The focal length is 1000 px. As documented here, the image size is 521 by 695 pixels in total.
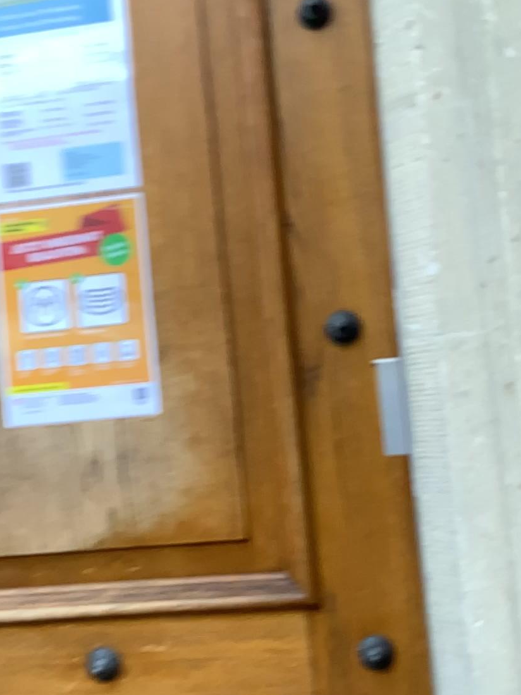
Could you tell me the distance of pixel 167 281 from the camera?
1.33 m

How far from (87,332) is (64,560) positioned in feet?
1.01

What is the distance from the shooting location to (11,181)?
1355 millimetres

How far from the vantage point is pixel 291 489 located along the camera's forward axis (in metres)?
1.30

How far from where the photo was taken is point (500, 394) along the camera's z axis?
0.88 m

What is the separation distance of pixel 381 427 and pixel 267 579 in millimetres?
363

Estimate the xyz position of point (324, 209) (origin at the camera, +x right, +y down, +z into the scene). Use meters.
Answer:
(0.08, -0.18, 1.29)

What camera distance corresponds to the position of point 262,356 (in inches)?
51.6

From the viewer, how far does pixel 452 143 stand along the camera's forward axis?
0.89 meters

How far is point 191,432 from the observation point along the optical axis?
4.31 feet

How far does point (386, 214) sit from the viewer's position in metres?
0.93

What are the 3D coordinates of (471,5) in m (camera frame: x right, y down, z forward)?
(0.18, -0.30, 0.89)

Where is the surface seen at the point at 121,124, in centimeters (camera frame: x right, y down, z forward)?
(-19, -30, 134)

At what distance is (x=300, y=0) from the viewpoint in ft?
4.26

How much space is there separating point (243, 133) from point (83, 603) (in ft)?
2.14
